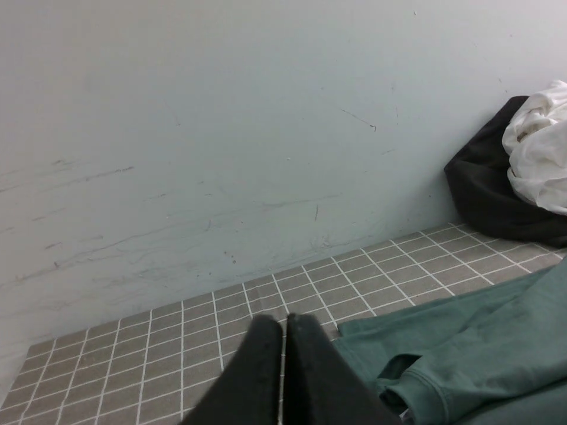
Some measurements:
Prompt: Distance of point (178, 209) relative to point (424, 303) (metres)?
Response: 0.339

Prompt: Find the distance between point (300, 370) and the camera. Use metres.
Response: 0.091

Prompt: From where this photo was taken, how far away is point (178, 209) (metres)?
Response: 0.720

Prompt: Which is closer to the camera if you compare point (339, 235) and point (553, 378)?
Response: point (553, 378)

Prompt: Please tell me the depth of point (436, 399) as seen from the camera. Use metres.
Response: 0.413

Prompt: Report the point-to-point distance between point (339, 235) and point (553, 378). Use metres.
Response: 0.411

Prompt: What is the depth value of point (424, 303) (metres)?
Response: 0.633

